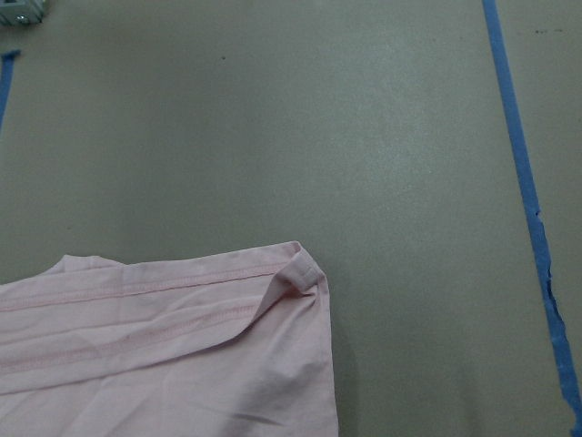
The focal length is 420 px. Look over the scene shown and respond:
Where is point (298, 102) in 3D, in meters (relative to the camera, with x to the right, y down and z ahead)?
(0.005, -0.088, 0.324)

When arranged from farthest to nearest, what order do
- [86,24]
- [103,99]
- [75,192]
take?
[86,24]
[103,99]
[75,192]

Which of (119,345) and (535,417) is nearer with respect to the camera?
(535,417)

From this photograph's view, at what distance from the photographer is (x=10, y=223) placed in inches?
12.24

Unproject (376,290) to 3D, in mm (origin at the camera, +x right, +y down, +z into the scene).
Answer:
(55, 48, 275)

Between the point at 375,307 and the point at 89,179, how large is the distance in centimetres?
22.8

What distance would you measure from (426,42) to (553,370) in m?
0.249

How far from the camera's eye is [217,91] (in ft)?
1.093

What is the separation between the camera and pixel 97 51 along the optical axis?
35.5 centimetres

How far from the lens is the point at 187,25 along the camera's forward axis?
13.99 inches

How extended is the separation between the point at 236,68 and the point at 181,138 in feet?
0.241

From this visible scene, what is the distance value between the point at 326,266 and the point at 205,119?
0.484 ft

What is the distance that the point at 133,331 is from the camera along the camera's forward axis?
278 millimetres

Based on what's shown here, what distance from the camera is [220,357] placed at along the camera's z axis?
26.9 cm

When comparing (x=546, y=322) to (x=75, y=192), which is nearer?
(x=546, y=322)

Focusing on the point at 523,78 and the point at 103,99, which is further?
the point at 103,99

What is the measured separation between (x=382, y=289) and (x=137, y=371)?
16.7 centimetres

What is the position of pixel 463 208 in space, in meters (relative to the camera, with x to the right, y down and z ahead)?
(0.117, -0.006, 0.288)

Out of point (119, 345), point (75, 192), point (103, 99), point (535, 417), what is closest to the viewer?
point (535, 417)

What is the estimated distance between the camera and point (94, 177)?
31.8 centimetres

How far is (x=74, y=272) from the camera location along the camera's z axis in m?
0.294

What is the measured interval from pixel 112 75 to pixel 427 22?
26.0cm

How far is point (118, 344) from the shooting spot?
0.276 meters
